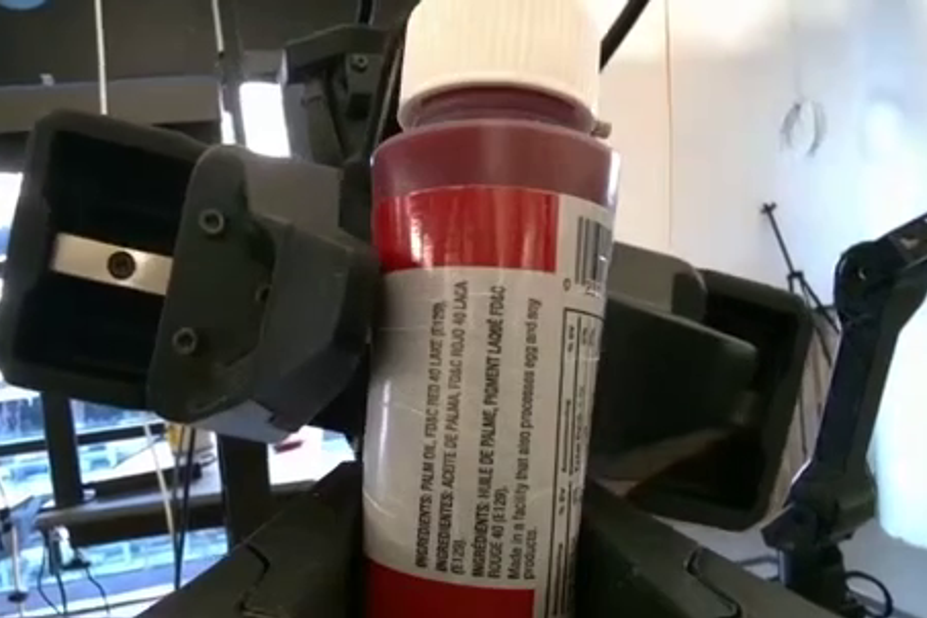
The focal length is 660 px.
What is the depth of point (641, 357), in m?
0.098
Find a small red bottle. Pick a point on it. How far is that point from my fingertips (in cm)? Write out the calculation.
Where the fingertips would meet: at (446, 490), depth ≈ 11.0 cm
Small red bottle: at (479, 389), depth ≈ 7.7 cm
Forward = object depth − fingertip depth = 7.7 − 11.0 = -3.3 cm
Right of the fingertips ≈ 0.1 cm
Down from the fingertips ≈ -1.7 cm
Straight-line distance = √(forward² + right² + down²) = √((-3.3)² + 0.1² + (-1.7)²) = 3.7 cm
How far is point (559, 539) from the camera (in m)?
0.080
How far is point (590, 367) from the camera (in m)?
0.082
